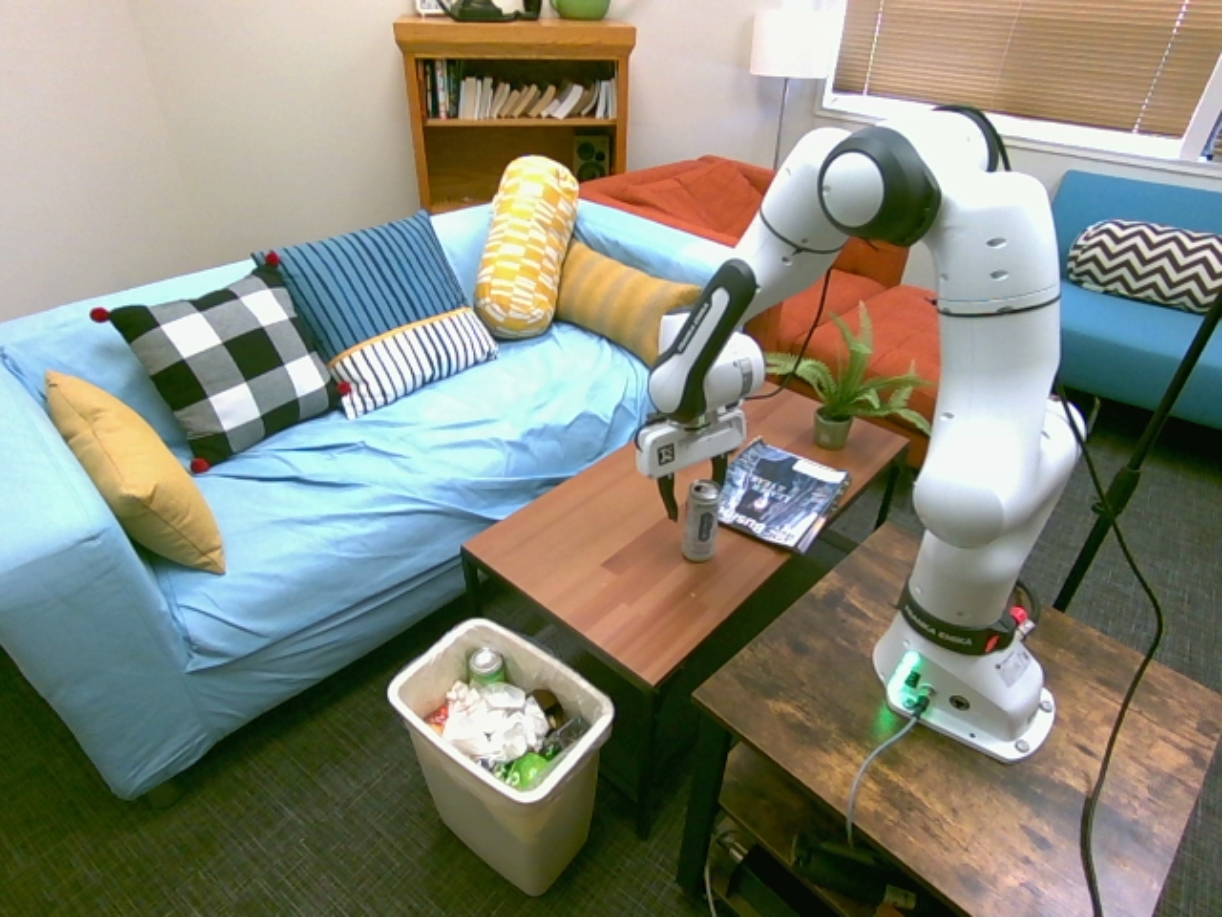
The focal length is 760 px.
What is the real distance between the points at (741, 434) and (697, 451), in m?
0.09
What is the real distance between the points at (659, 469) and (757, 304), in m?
0.35
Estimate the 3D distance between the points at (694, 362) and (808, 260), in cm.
19.0
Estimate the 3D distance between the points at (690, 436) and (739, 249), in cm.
35.9
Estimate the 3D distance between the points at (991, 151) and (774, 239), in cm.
23.1
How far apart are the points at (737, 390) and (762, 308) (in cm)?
16.0
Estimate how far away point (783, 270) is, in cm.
88.6
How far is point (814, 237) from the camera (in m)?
0.85
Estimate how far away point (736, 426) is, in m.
1.24
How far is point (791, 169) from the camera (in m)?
0.83
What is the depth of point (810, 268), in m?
0.89
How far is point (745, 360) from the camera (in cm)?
105.5
